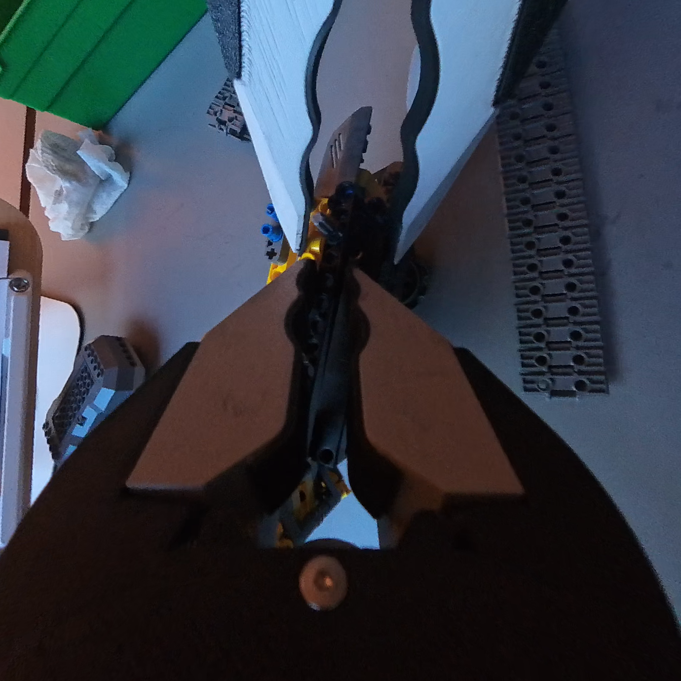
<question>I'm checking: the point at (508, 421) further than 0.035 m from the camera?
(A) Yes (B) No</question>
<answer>(A) Yes</answer>
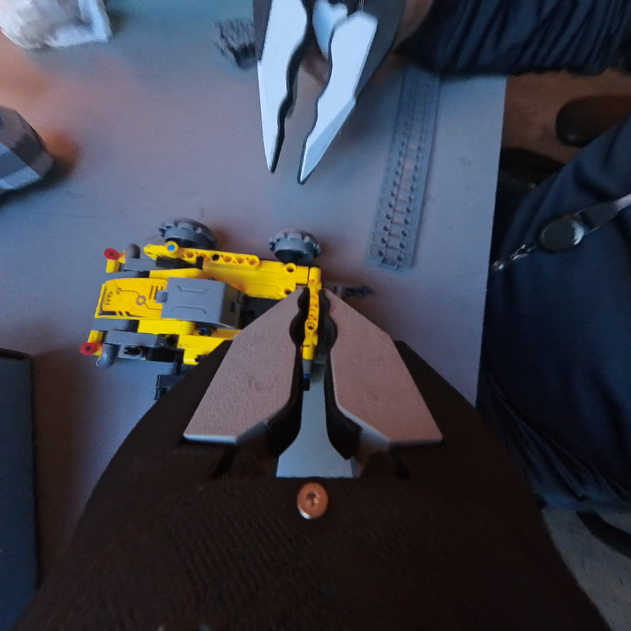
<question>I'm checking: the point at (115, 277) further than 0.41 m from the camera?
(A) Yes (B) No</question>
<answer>(B) No</answer>
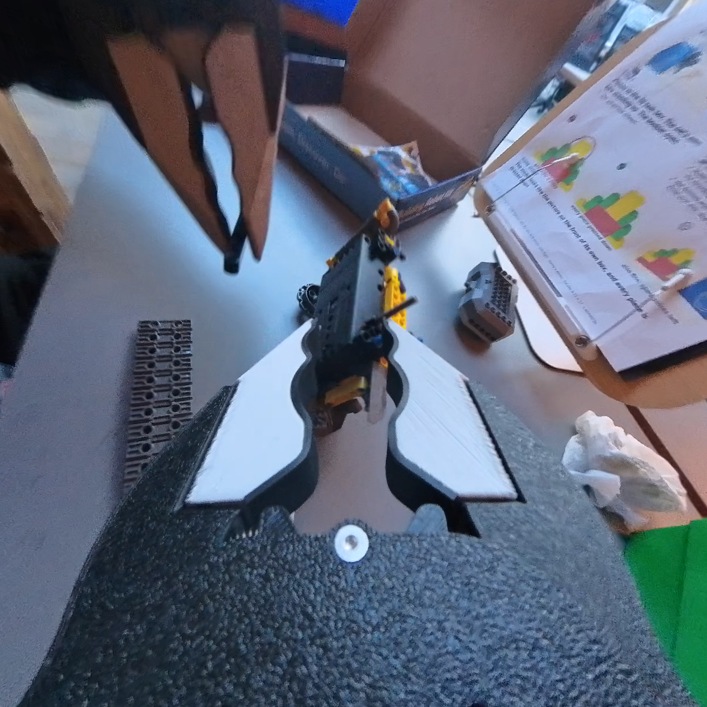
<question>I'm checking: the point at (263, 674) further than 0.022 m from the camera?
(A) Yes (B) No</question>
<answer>(A) Yes</answer>
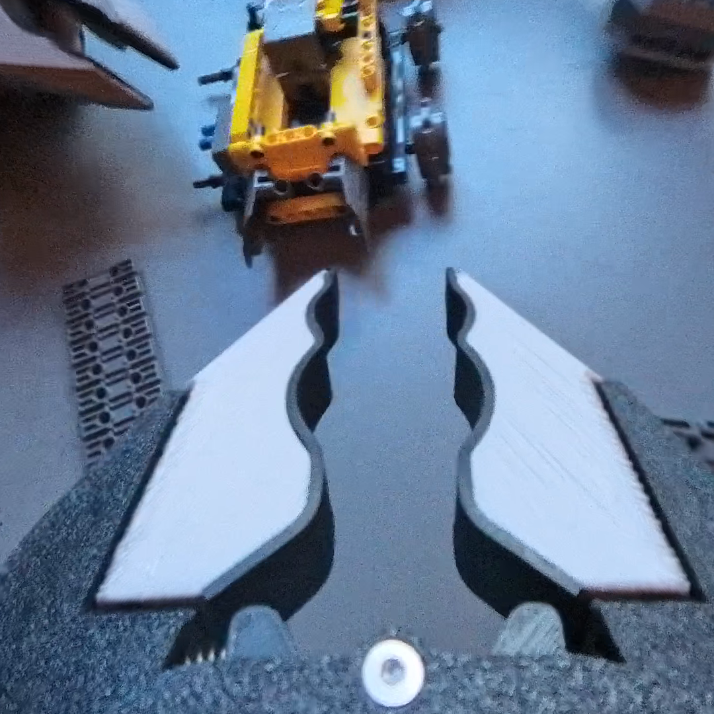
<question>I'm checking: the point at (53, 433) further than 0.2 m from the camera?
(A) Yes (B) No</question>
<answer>(A) Yes</answer>
